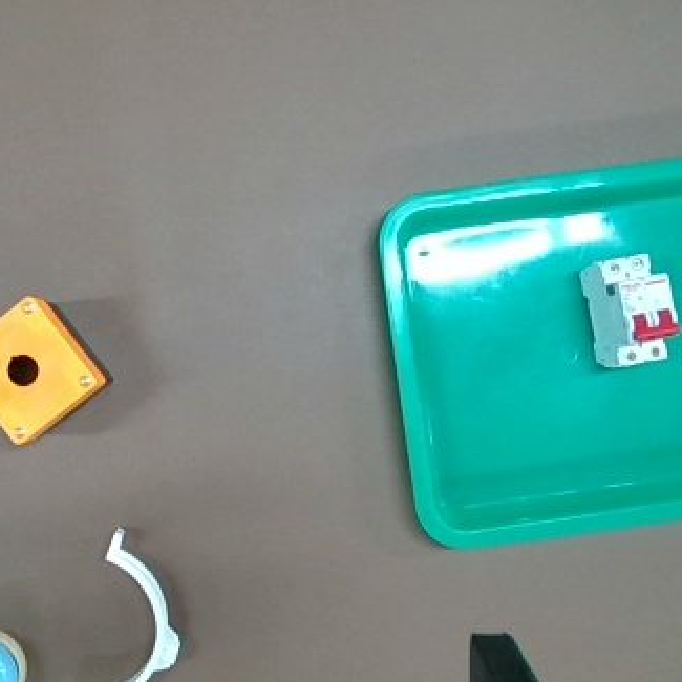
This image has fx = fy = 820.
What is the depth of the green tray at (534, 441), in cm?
60.5
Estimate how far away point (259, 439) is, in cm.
62.2
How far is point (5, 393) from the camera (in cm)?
55.8
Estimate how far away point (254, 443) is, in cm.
62.2
